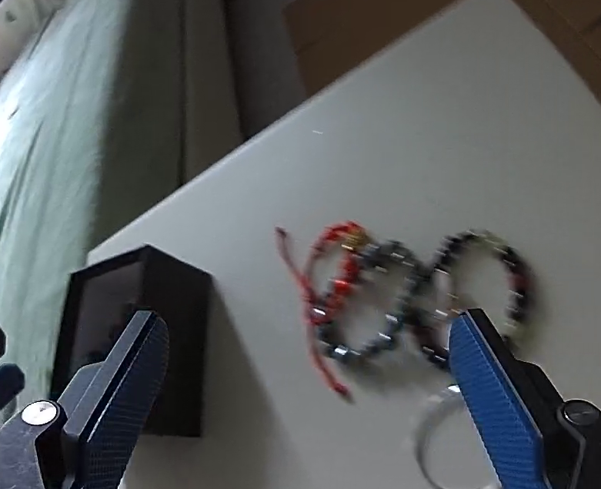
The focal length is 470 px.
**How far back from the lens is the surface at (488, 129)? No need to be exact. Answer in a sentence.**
The surface at (488, 129) lies at roughly 9 inches from the camera.

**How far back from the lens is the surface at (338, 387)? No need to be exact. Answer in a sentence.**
The surface at (338, 387) lies at roughly 9 inches from the camera.

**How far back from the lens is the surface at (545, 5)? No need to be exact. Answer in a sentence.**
The surface at (545, 5) lies at roughly 28 inches from the camera.

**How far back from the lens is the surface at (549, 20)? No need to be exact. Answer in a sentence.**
The surface at (549, 20) lies at roughly 28 inches from the camera.

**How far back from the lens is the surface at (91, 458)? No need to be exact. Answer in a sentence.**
The surface at (91, 458) lies at roughly 3 inches from the camera.

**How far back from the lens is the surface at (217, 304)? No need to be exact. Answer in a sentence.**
The surface at (217, 304) lies at roughly 12 inches from the camera.

